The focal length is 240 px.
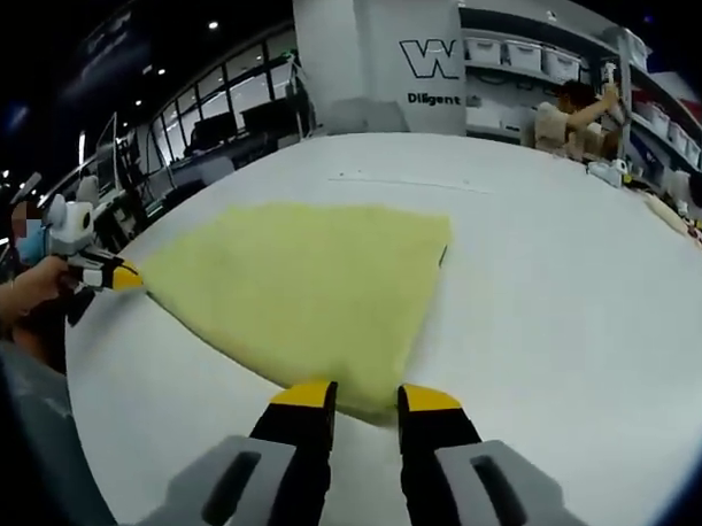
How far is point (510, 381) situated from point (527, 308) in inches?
2.67

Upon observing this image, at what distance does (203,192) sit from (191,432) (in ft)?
2.188

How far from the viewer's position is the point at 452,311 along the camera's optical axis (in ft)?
0.535

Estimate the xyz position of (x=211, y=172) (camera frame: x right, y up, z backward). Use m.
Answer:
(-1.323, 0.868, -1.917)

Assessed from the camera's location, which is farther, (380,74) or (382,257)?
(380,74)

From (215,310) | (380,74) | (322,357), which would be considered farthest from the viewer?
(380,74)

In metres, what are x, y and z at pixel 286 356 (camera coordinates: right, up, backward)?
(-0.041, -0.059, -0.141)

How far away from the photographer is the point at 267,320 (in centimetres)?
16.6

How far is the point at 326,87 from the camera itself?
6.447 feet

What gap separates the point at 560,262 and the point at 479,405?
18.3 centimetres

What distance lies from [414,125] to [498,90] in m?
0.996

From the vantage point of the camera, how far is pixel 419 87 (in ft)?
6.282

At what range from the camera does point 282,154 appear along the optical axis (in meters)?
0.803

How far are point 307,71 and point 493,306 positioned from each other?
2.725m

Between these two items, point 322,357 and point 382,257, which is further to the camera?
point 382,257

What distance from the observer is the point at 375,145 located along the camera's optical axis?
2.225ft

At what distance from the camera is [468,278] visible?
187 millimetres

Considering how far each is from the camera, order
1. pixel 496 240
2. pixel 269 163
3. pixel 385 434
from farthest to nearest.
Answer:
pixel 269 163, pixel 496 240, pixel 385 434

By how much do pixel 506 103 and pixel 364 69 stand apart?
1.421 m

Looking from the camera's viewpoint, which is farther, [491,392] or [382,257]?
[382,257]

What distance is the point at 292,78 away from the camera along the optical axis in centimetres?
194.1

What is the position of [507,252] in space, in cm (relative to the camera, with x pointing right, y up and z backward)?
(15.6, 1.3, -20.6)

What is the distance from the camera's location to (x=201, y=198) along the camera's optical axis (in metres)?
0.545
